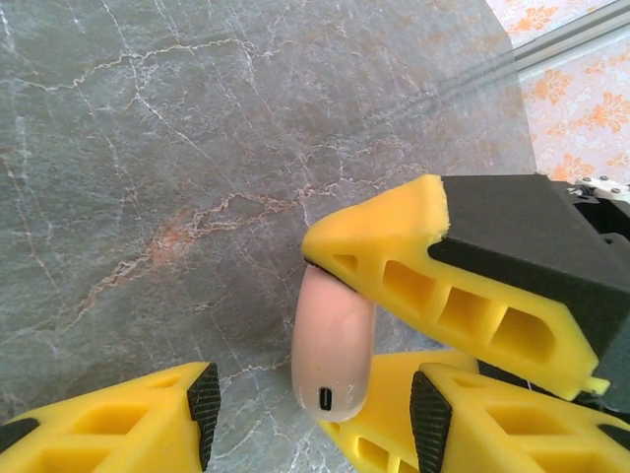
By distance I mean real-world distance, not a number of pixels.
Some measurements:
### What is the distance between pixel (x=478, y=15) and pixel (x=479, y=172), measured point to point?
About 9.4 in

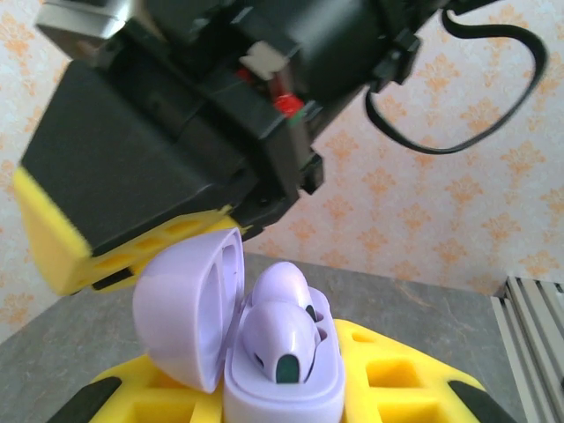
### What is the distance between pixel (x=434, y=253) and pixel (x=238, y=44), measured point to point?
About 25.8 in

